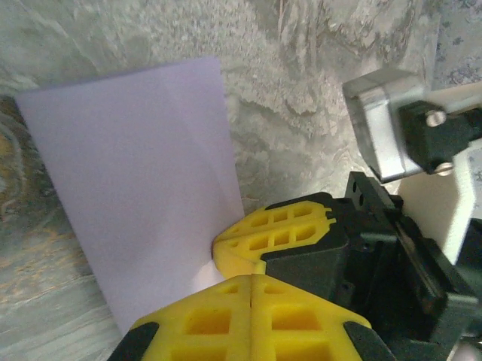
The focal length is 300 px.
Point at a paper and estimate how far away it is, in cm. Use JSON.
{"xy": [134, 146], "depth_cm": 11.9}
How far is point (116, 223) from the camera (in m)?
0.120
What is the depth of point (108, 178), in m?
0.114
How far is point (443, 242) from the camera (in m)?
0.121
